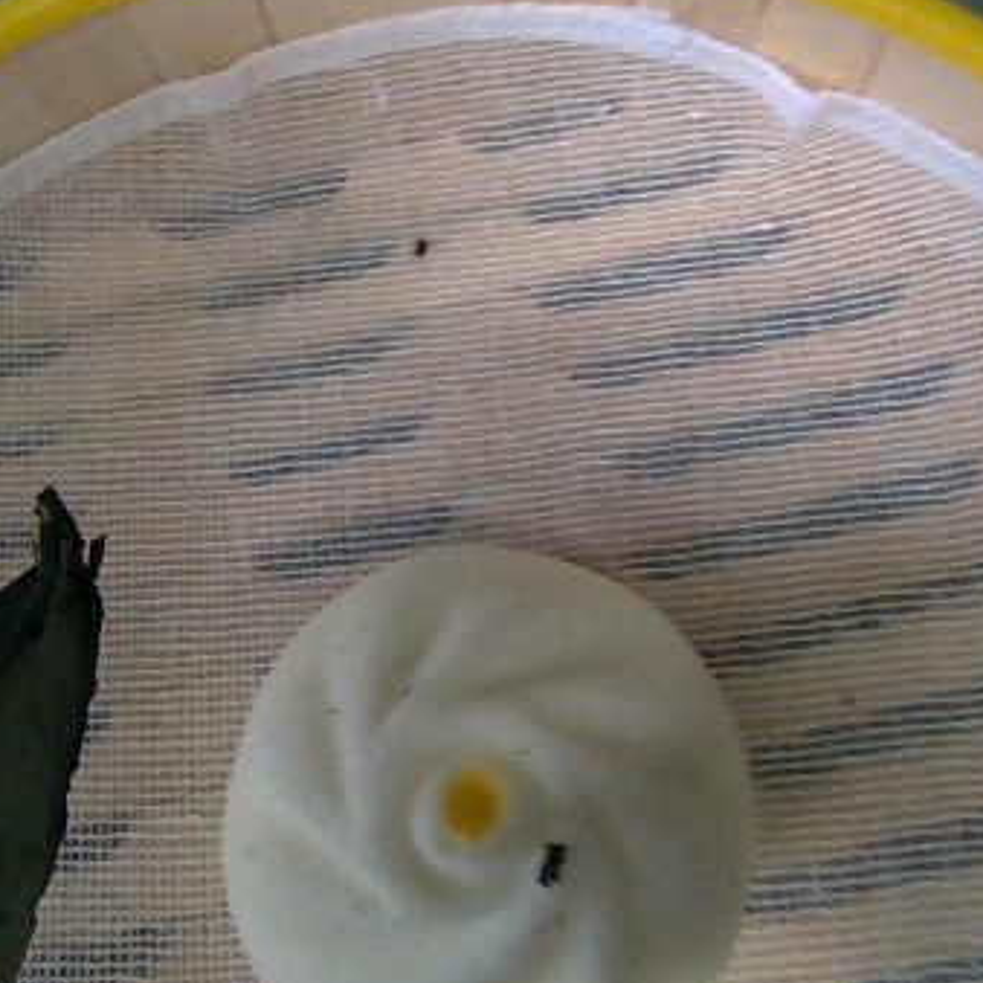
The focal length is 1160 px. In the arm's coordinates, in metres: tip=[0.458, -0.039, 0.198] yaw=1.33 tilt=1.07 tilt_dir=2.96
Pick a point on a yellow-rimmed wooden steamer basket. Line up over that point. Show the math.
Yellow-rimmed wooden steamer basket: at (439, 271)
Where the gripper would land: (563, 655)
Gap right in the image ≈ -0.016 m
Gap up in the image ≈ 0.062 m
Image right, in the arm's axes = (cos(yaw), sin(yaw)) = (cos(1.33), sin(1.33)) = (0.238, 0.971)
Image up, in the arm's axes = (-sin(yaw), cos(yaw)) = (-0.971, 0.238)
Move = gap right × image right + gap up × image up = -0.016 × (0.238, 0.971) + 0.062 × (-0.971, 0.238) = (-0.064, -0.001) m
New position = tip + move = (0.458, -0.039) + (-0.064, -0.001) = (0.394, -0.040) m
Distance to move = √((-0.064)² + (-0.001)²) = 0.064 m
Lined up before moving (within 0.02 m)? 0.064 ≥ 0.02, so no
